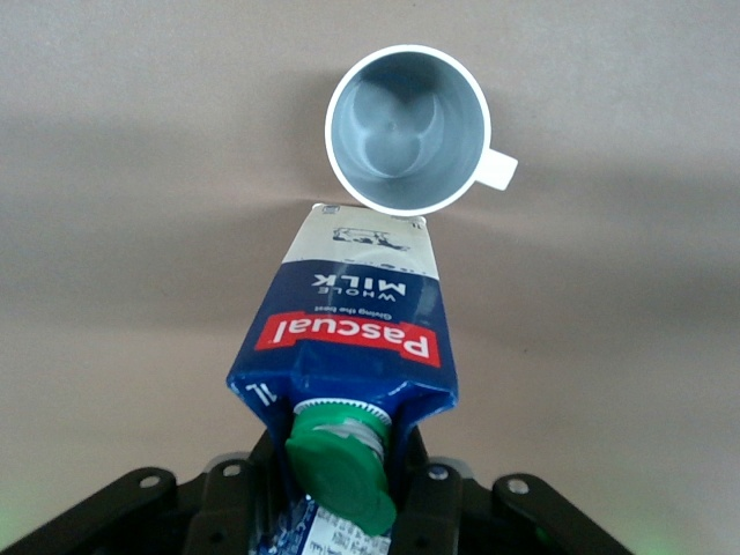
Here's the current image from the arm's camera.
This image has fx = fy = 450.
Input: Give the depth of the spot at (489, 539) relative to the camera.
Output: 10.5 cm
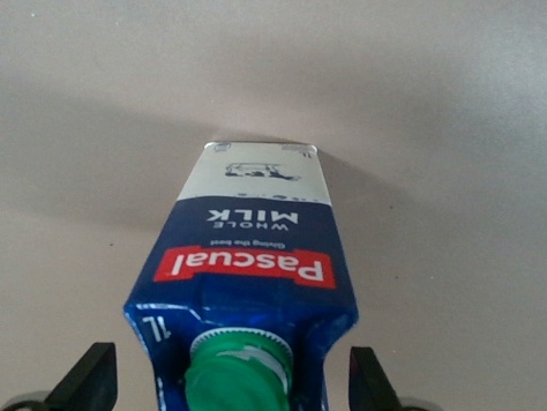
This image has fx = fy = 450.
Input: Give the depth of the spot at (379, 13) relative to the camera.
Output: 27.1 cm
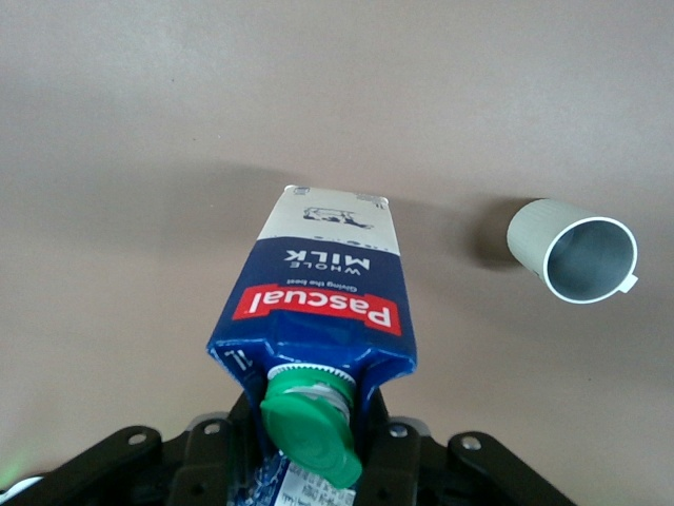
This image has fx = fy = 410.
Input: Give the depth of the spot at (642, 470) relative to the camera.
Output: 56.7 cm
